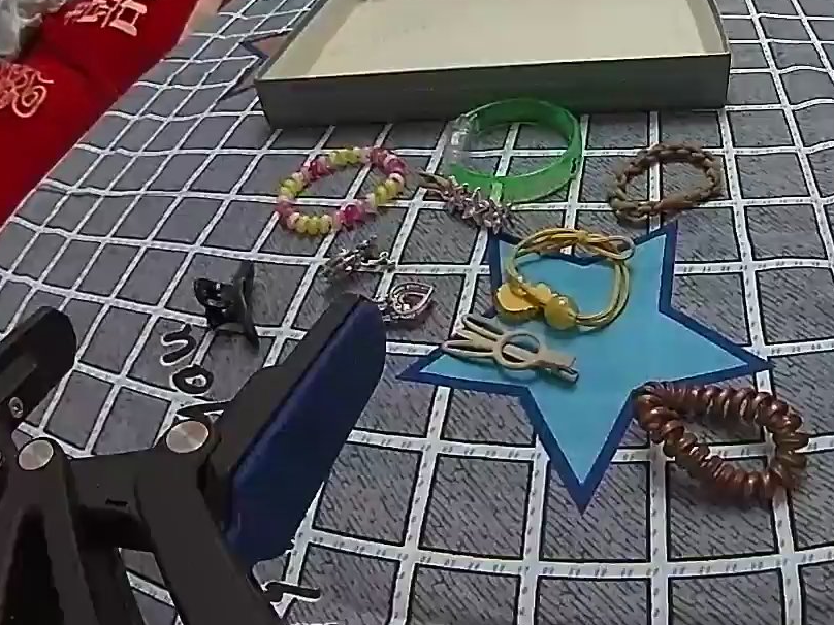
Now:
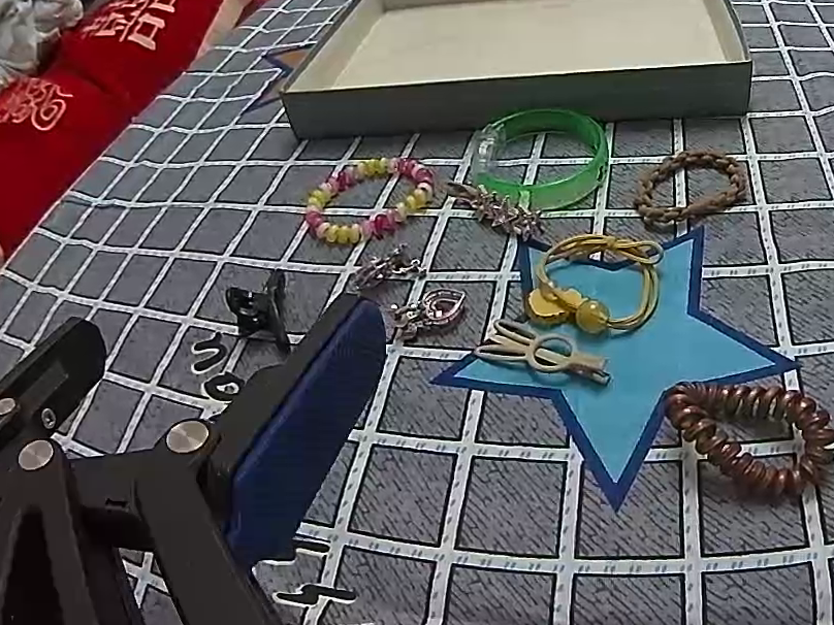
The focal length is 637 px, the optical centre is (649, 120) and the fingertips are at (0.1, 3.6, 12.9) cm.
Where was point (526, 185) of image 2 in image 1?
[499, 176]
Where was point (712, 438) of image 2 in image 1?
[680, 440]
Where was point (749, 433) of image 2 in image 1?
[719, 435]
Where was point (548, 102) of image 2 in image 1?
[523, 92]
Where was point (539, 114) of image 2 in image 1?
[513, 105]
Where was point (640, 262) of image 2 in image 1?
[611, 257]
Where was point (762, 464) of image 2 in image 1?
[731, 467]
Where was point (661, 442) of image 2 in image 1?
[628, 443]
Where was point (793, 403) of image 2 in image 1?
[764, 405]
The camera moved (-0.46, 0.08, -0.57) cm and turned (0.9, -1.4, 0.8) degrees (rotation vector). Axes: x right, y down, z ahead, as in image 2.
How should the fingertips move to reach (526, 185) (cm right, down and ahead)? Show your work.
Match in image 1: (499, 176)
Lens distortion: too large to triangulate
Depth ≈ 30.5 cm
Right of the camera = (x − centre x) × depth / focal length = (526 − 649) × 30.5 / 637 = -5.9 cm
Down from the camera = (y − centre y) × depth / focal length = (185 − 120) × 30.5 / 637 = 3.1 cm
Offset = (right, down, depth) − fingertips = (-5.9, 3.1, 30.5) − (0.1, 3.6, 12.9) = (-6.0, -0.5, 17.6) cm
Is that point where the fingertips would close? no
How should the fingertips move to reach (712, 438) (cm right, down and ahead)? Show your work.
Match in image 1: (680, 440)
Lens distortion: too large to triangulate
Depth ≈ 18.4 cm
Right of the camera ≈ 2.0 cm
Down from the camera ≈ 10.1 cm
Offset = (right, down, depth) − fingertips = (2.0, 10.1, 18.4) − (0.1, 3.6, 12.9) = (1.9, 6.5, 5.5) cm
Is that point where the fingertips would close? no
